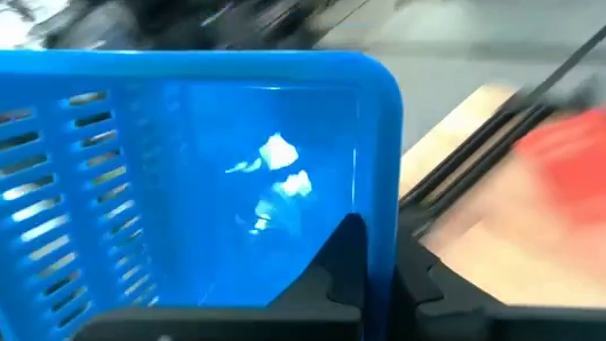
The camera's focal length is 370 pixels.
Question: Which is nearest the camera out of the point at (150, 256) and the point at (278, 303)?
Answer: the point at (278, 303)

Question: does the point at (559, 133) sit closer to the lens than the point at (190, 248) does
Answer: no

Question: Estimate depth: the point at (487, 191).
Answer: 56.2 cm

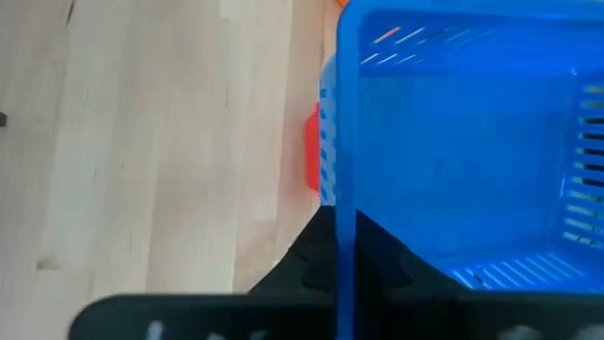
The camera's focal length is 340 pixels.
Question: Which is nearest the camera out of the point at (534, 244) and the point at (444, 113)?
Answer: the point at (444, 113)

Question: does the point at (233, 129) sit closer to the lens than the point at (456, 101) does
Answer: no

Question: Estimate depth: the point at (238, 226).
Answer: 38.9 cm

